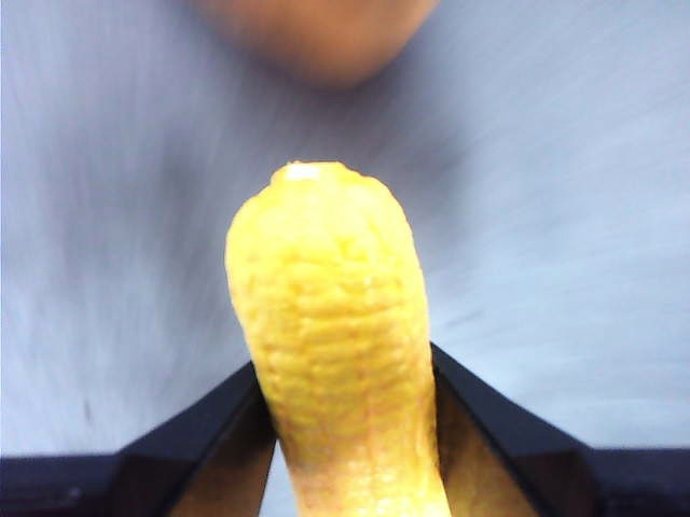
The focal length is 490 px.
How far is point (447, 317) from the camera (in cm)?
20.3
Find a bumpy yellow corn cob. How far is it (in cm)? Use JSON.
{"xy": [333, 334], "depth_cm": 9.7}
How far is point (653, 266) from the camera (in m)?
0.211
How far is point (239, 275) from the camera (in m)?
0.099
